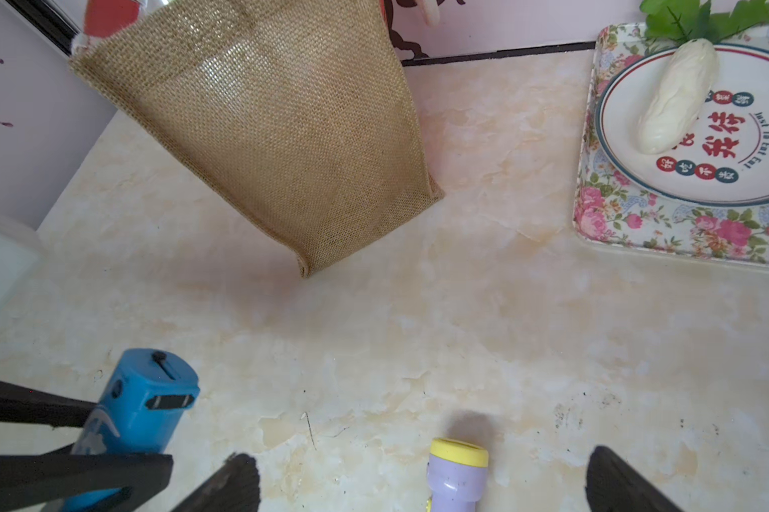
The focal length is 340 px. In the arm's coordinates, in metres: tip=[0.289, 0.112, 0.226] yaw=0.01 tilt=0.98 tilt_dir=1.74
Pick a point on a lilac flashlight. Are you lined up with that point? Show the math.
Lilac flashlight: at (459, 461)
Where the gripper would land if it went straight down: (478, 473)
Error right in the image ~ -0.014 m
Error up in the image ~ 0.008 m
Image right, in the arm's axes = (cos(yaw), sin(yaw)) = (cos(0.01), sin(0.01)) = (1.000, 0.010)
Image up, in the arm's axes = (-sin(yaw), cos(yaw)) = (-0.010, 1.000)
Move = error right * image right + error up * image up = -0.014 * (1.000, 0.010) + 0.008 * (-0.010, 1.000) = (-0.014, 0.008) m
Target = tip + move = (0.289, 0.112) + (-0.014, 0.008) = (0.275, 0.120) m
Length of the move = sqrt((-0.014)**2 + 0.008**2) = 0.016 m
Lined up (within 0.02 m)? 0.016 < 0.02, so yes
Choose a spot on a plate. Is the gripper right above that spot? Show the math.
Plate: at (763, 143)
Where the gripper would land if it went straight down: (478, 473)
Error right in the image ~ 0.293 m
Error up in the image ~ 0.265 m
Image right, in the arm's axes = (cos(yaw), sin(yaw)) = (cos(0.01), sin(0.01)) = (1.000, 0.010)
Image up, in the arm's axes = (-sin(yaw), cos(yaw)) = (-0.010, 1.000)
Move = error right * image right + error up * image up = 0.293 * (1.000, 0.010) + 0.265 * (-0.010, 1.000) = (0.290, 0.268) m
Target = tip + move = (0.289, 0.112) + (0.290, 0.268) = (0.579, 0.380) m
Length of the move = sqrt(0.290**2 + 0.268**2) = 0.395 m
Lined up (within 0.02 m)? 0.395 >= 0.02, so no
